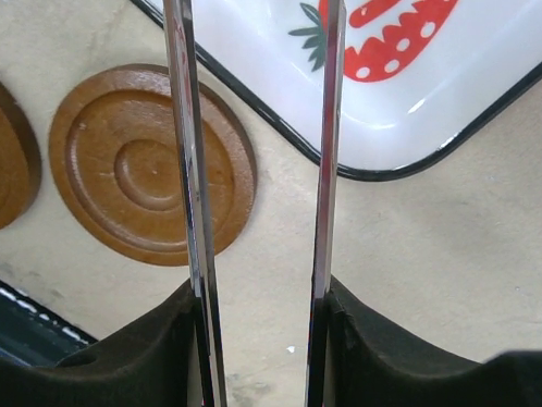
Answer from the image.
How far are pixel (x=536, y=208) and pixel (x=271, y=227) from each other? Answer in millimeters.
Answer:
That's roughly 134 mm.
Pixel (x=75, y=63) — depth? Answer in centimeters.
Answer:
Roughly 21 cm from the viewpoint.
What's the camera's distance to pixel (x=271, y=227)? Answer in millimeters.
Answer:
I'd estimate 237 mm.
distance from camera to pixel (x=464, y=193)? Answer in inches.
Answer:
It's roughly 8 in from the lens.
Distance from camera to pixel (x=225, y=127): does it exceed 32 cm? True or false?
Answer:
false
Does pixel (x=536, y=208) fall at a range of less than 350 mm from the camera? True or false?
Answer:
true
